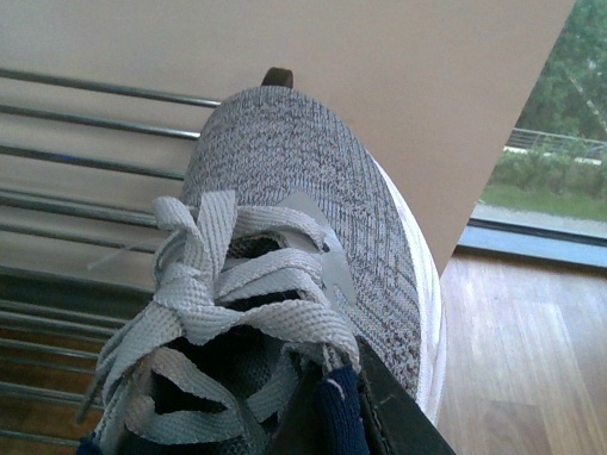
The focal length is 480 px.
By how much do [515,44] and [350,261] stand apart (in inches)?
16.38

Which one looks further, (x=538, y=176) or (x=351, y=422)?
(x=538, y=176)

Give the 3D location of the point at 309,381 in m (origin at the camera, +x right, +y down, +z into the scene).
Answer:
(0.001, 0.025, 0.077)

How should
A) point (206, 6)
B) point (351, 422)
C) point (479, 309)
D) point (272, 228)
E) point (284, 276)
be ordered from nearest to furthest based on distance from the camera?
point (351, 422) → point (284, 276) → point (272, 228) → point (206, 6) → point (479, 309)

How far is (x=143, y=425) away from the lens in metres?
0.096

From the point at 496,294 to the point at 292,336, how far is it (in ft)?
3.680

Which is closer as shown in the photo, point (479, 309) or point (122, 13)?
point (122, 13)

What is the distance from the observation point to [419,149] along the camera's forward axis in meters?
0.536

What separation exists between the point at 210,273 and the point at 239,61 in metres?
0.431

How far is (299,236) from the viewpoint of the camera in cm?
12.2

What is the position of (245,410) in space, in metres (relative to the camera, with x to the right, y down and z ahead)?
(-0.013, 0.040, 0.101)

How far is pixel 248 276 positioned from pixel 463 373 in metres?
0.921

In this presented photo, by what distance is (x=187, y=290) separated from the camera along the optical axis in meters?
0.091

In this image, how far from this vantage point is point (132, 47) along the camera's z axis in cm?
48.5

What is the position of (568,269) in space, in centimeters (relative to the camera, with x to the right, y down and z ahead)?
(67.1, 10.7, 118.9)

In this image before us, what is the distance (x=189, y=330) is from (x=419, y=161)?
19.42 inches

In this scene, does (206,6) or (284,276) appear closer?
(284,276)

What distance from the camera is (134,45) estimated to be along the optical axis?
0.485 m

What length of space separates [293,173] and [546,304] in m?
1.113

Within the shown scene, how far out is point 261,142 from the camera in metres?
0.176

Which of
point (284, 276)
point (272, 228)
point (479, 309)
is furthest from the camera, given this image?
point (479, 309)

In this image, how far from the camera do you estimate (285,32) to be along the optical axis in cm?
46.6

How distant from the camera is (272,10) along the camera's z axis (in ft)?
1.487
